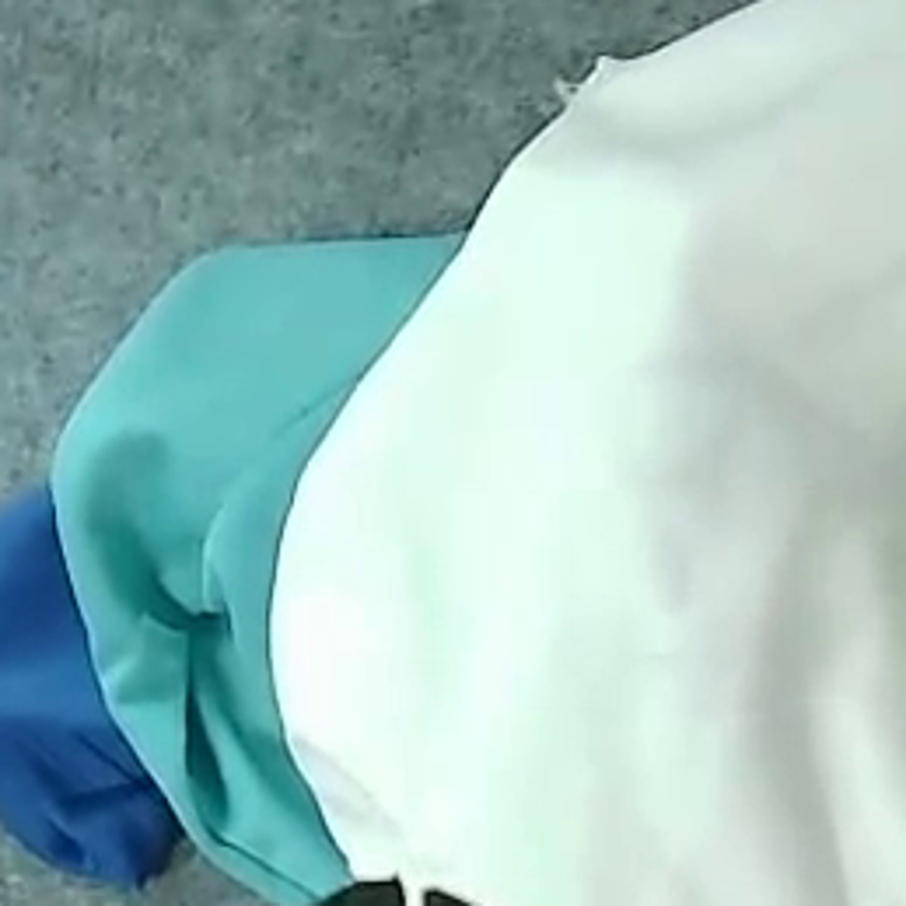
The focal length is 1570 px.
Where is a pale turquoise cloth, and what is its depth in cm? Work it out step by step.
Pixel: (180, 456)
Edges: (175, 806), (273, 247)
Span in the image = sqrt((273 - 175)**2 + (806 - 247)**2) = 568 px
Actual span ~ 10.9 cm
Depth = focal length * actual span / span in the image = 1570 * 10.9 / 568 = 30.1 cm
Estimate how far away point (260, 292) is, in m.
0.298
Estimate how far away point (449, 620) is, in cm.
24.9
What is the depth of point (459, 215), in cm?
33.3
